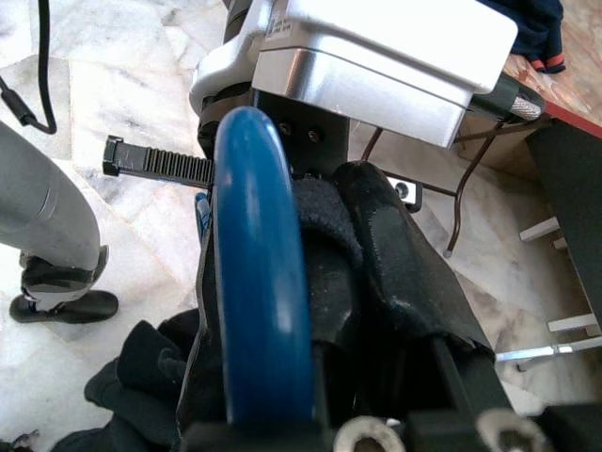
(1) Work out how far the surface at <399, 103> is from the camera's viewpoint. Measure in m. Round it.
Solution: ~0.07 metres
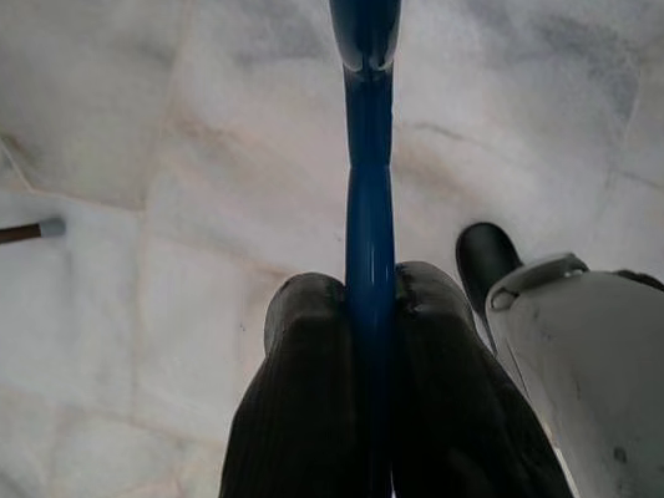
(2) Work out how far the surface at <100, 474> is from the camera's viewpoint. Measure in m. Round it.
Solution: ~0.70 metres
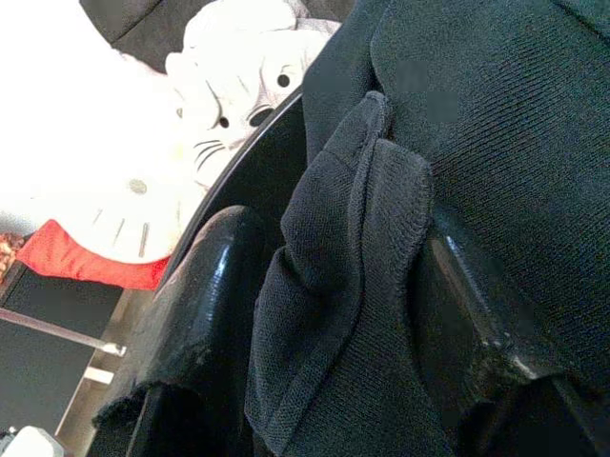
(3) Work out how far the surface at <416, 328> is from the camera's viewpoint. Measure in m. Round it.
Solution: ~0.08 metres
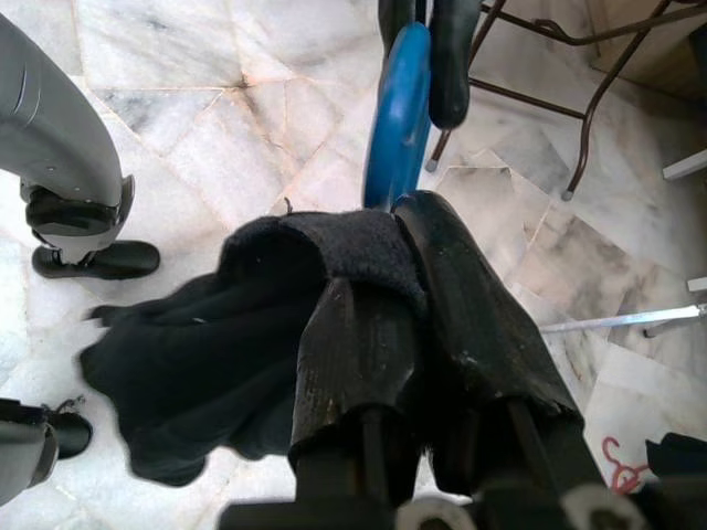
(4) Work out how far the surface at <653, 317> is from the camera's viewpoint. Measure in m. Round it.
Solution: ~0.93 metres
